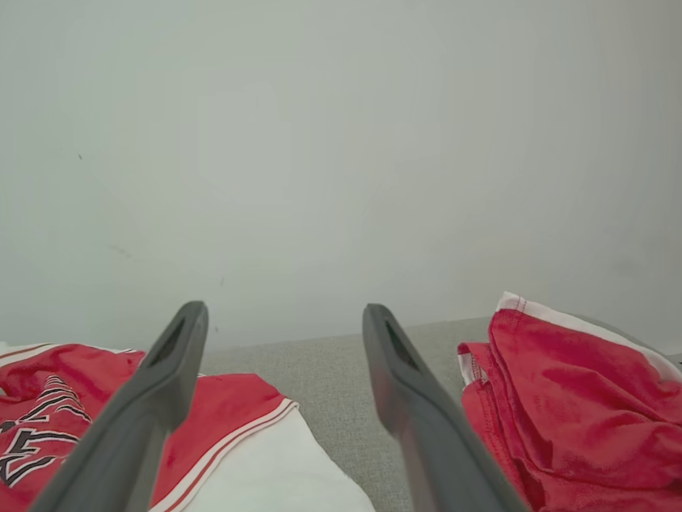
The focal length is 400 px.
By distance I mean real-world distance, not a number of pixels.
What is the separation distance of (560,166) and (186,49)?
609 millimetres

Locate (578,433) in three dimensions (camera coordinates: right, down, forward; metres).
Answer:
(0.128, 0.097, 0.224)

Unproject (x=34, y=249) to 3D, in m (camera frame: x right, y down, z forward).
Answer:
(-0.526, -0.014, 0.623)

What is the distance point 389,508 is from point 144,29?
671 mm

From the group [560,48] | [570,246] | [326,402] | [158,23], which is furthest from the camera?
[570,246]

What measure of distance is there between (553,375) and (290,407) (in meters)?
0.182

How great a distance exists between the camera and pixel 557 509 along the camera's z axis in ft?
0.624

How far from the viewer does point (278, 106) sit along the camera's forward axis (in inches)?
24.48

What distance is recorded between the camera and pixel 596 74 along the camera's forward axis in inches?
26.26

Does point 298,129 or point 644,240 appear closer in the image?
point 298,129

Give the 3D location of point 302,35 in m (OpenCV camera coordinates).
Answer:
(-0.059, -0.320, 0.605)

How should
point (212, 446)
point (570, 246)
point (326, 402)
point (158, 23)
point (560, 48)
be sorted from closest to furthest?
point (212, 446) < point (326, 402) < point (158, 23) < point (560, 48) < point (570, 246)

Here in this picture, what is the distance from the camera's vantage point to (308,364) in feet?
1.277

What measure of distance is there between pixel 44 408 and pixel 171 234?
1.296 feet

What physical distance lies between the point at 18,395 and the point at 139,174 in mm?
384

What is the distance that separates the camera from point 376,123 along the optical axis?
64.6 cm

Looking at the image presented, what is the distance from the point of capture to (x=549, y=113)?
2.209 ft

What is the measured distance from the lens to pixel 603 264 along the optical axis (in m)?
0.755

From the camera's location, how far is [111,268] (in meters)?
0.647

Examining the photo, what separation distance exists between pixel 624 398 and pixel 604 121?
56.4 centimetres

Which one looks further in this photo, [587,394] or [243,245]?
[243,245]

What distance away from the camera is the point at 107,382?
0.344 m

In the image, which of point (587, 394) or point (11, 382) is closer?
point (587, 394)
